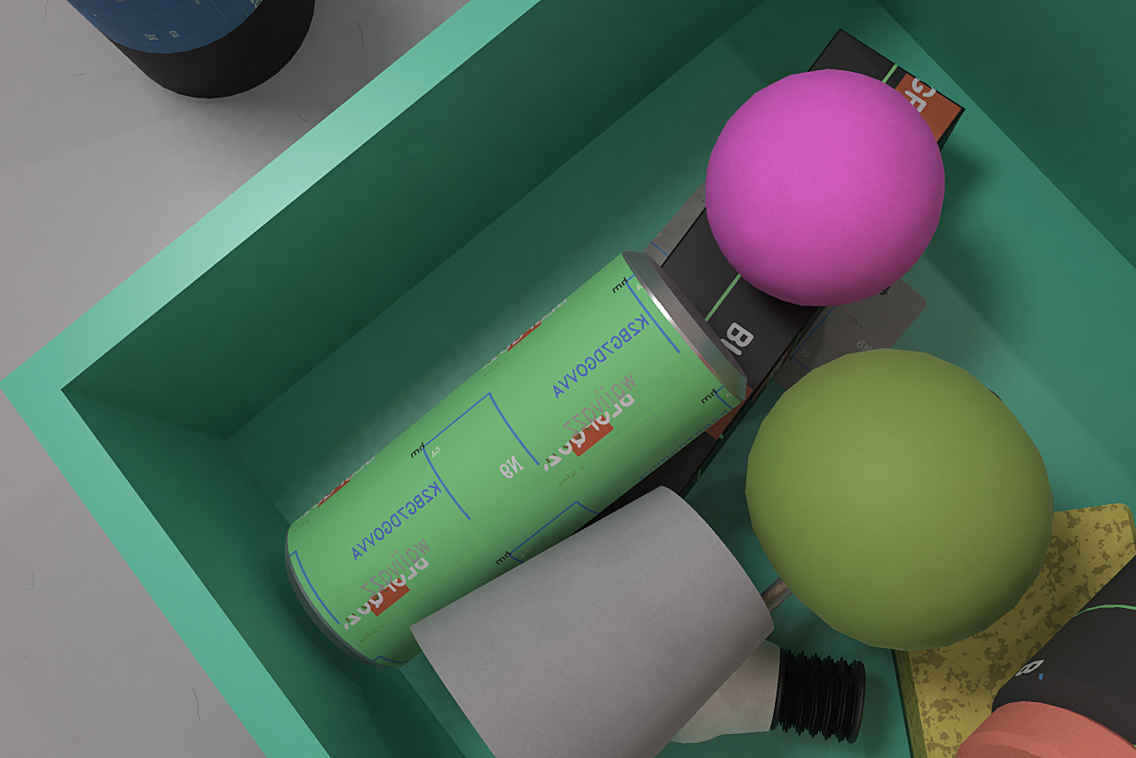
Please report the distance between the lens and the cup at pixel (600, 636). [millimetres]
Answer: about 306 mm
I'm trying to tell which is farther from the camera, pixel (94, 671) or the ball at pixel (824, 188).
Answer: pixel (94, 671)
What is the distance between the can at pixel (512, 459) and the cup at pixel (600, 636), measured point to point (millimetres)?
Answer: about 53 mm
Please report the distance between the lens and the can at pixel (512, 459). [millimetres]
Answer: about 327 mm
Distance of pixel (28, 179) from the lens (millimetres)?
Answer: about 461 mm
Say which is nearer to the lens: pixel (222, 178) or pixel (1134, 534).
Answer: pixel (1134, 534)
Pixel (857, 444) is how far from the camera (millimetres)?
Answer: about 300 mm
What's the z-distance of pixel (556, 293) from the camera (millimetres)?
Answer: about 432 mm
